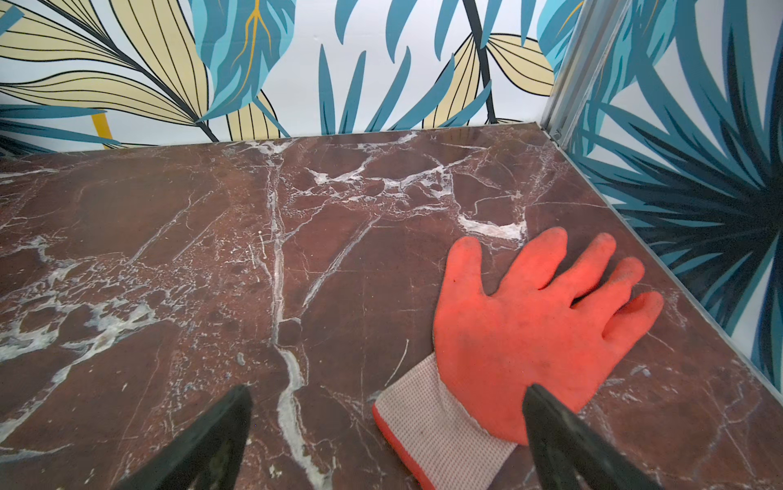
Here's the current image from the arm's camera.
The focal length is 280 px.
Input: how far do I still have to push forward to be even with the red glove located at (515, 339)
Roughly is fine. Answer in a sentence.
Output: Along where the gripper points, the separation between its tips and the red glove located at (515, 339) is 8 cm.
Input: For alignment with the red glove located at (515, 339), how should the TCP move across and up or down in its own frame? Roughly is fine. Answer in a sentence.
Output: The in-plane displacement from the gripper axis to the red glove located at (515, 339) amounts to 9 cm to the right and 5 cm down.
